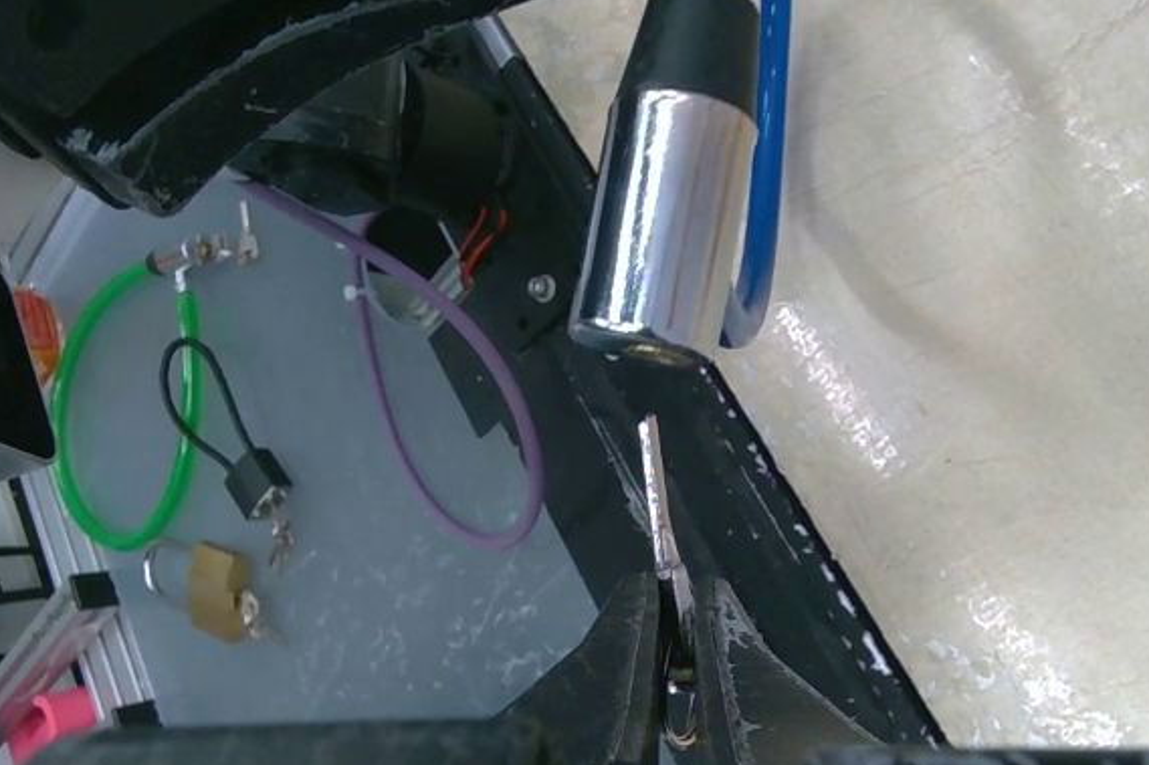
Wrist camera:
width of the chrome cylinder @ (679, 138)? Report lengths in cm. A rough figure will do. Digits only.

2

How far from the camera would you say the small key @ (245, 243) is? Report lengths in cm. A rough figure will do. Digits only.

55

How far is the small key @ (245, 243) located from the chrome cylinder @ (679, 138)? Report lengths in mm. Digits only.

514

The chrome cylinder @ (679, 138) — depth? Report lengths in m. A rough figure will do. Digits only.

0.13

